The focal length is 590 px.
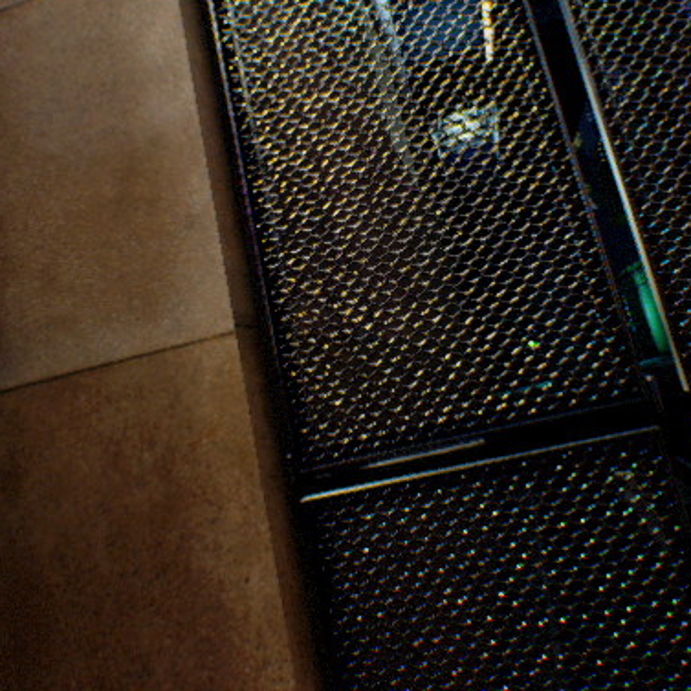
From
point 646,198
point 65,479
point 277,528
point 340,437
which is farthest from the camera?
point 340,437

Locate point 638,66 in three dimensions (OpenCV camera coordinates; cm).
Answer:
(1031, -979, 1855)

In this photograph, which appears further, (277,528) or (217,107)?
(217,107)

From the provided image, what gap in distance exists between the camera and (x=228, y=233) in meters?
2.13

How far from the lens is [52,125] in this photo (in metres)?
2.25

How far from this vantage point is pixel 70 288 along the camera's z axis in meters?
2.22

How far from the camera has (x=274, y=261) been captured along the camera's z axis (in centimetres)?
217

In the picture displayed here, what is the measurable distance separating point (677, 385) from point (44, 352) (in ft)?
92.4

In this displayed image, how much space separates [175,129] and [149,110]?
0.45ft

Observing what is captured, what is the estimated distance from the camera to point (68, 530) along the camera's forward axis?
2.20m

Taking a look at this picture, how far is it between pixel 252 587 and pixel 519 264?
1341 mm

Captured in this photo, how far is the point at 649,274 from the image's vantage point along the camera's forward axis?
179 cm

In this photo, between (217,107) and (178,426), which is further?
(217,107)

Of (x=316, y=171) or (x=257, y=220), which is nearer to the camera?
(x=257, y=220)

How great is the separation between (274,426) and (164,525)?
1.51ft

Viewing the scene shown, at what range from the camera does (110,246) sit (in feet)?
7.14

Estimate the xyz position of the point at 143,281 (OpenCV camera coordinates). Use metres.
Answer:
(-0.71, -0.25, 2.14)

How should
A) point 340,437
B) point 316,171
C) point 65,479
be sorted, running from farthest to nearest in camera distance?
1. point 316,171
2. point 340,437
3. point 65,479

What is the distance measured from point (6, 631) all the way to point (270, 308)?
138 centimetres

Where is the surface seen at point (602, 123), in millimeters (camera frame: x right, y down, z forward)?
(860, -744, 1806)

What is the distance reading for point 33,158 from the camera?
227cm

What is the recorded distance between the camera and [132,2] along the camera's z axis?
2167 mm

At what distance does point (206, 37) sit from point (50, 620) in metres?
2.20
